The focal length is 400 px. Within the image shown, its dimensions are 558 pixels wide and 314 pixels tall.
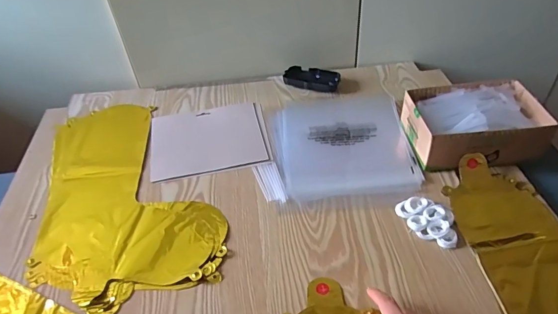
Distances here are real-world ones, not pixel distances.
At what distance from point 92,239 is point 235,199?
20.9 centimetres

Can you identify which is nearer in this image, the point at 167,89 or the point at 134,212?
the point at 134,212

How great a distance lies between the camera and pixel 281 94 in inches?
31.26

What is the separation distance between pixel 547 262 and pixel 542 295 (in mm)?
48

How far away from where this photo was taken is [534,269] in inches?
18.91

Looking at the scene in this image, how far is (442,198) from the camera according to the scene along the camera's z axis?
1.875 ft

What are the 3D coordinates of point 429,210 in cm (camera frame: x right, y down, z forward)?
(20.7, 7.4, 54.8)

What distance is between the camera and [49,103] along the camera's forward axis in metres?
0.880

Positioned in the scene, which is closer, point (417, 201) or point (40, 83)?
point (417, 201)

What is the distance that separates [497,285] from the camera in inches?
18.65

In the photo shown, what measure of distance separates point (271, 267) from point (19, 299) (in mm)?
319

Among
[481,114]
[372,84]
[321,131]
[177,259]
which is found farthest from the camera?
[372,84]

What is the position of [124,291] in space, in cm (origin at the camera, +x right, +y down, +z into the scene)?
(-19.5, 17.0, 49.7)

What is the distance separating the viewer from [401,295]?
0.472 m

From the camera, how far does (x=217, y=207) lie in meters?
0.587

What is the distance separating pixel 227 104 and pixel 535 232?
54.9 cm

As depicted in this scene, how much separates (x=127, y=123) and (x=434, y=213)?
0.559 meters

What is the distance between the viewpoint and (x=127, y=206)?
599 millimetres

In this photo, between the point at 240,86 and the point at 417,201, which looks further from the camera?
the point at 240,86

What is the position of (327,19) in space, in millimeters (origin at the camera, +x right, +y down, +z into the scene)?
(99, -281, 812)

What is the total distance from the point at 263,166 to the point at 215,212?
0.113 metres

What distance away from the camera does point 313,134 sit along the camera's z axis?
0.691 m

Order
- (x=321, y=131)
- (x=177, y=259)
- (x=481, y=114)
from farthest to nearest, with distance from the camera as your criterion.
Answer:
(x=321, y=131)
(x=481, y=114)
(x=177, y=259)
